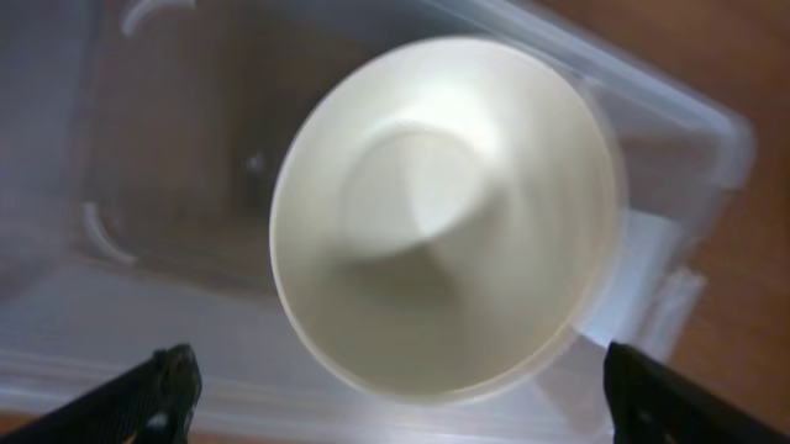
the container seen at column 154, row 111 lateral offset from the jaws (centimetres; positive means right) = -12.8
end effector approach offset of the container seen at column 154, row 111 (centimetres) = 14.5
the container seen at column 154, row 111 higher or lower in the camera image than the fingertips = higher
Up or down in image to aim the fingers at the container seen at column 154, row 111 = up
